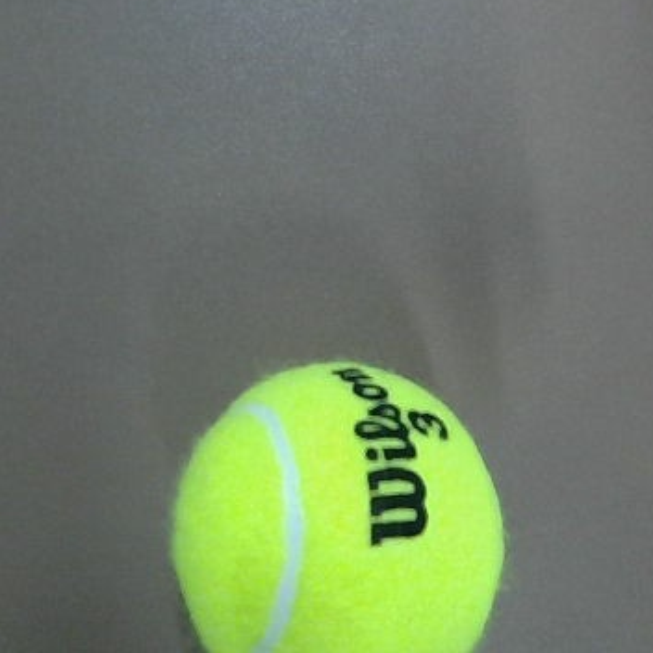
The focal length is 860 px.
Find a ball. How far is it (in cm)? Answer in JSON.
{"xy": [340, 518], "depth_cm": 15.5}
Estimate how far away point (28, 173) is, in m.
0.22
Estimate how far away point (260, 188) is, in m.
0.23
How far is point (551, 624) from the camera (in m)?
0.22
